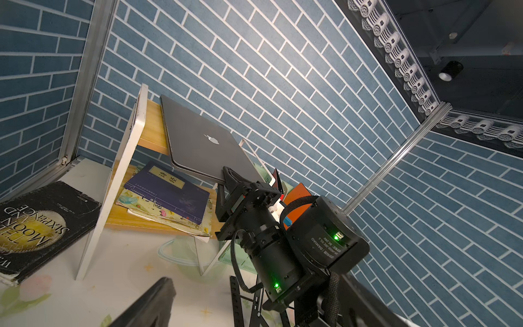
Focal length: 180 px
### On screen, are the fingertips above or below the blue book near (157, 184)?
Below.

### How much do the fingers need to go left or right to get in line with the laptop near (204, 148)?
8.2 cm to the left.

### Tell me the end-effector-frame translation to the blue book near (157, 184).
24.0 cm to the left, 13.3 cm down and 32.7 cm forward.

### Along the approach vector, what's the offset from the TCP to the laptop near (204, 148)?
Approx. 21.7 cm.

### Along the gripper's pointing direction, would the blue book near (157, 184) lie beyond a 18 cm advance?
Yep.

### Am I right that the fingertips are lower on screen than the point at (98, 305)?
Nope.

